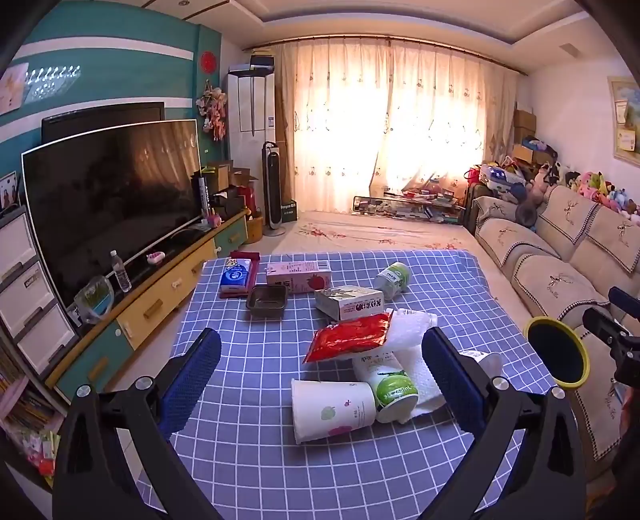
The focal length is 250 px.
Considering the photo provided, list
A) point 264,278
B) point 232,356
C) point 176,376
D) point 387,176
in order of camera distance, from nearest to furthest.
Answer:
point 176,376 → point 232,356 → point 264,278 → point 387,176

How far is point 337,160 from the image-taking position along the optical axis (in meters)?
2.67

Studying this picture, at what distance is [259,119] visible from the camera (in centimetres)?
219.1

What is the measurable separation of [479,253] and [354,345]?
6.583 ft

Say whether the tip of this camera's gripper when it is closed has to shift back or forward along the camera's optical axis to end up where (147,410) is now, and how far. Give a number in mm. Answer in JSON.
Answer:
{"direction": "back", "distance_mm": 83}

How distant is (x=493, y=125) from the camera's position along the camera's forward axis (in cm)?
200.3

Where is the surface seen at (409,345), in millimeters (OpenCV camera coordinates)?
(104, 92, 253)

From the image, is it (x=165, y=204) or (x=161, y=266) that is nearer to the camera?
(x=161, y=266)

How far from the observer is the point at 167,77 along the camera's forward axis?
4.330ft

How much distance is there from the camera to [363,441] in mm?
223

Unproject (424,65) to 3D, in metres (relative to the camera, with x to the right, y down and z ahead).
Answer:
(1.195, -2.218, 1.895)

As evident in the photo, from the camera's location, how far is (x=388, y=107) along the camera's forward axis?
2263mm

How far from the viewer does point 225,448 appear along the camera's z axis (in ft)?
0.68

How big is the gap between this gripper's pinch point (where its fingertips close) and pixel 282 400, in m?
0.20

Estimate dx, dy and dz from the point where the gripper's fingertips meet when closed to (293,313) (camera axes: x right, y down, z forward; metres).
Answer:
(-0.042, 0.052, 0.291)

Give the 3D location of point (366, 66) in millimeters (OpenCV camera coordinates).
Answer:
(548, -2206, 2065)

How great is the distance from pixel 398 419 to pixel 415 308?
0.23 meters

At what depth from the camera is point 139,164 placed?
119.7 centimetres

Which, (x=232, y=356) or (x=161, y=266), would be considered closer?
(x=232, y=356)

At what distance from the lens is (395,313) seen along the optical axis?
30.2 cm

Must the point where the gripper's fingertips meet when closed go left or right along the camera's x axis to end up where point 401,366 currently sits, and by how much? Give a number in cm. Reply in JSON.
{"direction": "right", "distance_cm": 10.1}

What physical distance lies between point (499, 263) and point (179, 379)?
201.2 centimetres

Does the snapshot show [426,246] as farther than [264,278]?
Yes

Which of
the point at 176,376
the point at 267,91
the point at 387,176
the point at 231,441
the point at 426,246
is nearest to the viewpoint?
the point at 176,376

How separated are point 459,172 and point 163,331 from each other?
3233 mm

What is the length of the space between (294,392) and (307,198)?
283.9 cm

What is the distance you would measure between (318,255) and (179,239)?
139.3 centimetres
